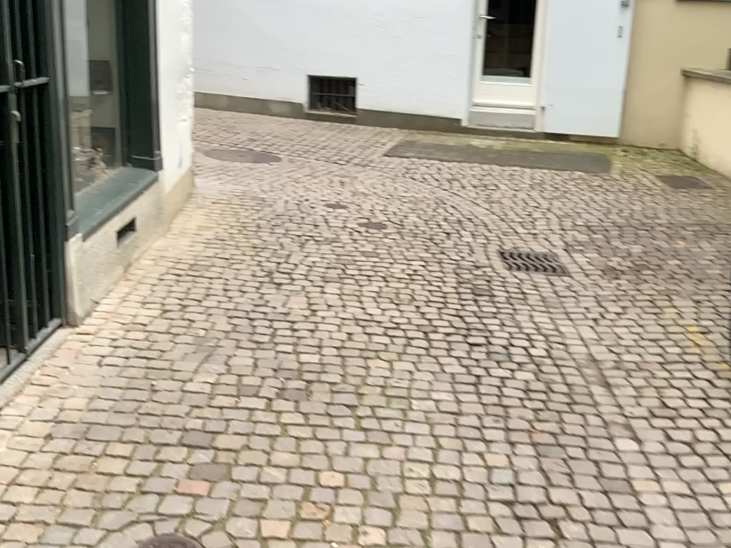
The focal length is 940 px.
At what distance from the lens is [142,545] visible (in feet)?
8.60

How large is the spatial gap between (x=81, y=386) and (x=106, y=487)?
0.81 m

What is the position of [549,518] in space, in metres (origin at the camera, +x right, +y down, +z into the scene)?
(0.57, 0.76, 2.96)

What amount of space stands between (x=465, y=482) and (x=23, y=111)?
2.11 m

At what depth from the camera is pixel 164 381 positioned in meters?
3.74

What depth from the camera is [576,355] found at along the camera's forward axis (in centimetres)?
447

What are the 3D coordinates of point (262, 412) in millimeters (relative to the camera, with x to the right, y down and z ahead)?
(-388, 519, 3549)

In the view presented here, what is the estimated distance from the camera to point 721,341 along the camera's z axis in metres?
4.69

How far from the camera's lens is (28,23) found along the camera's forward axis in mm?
3455

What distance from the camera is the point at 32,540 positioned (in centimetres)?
260

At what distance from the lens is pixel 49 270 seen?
3.81 metres

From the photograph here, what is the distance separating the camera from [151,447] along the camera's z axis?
126 inches

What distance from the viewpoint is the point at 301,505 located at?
2902mm

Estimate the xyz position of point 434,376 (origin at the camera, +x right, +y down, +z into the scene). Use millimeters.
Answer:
(296, 442, 4058)
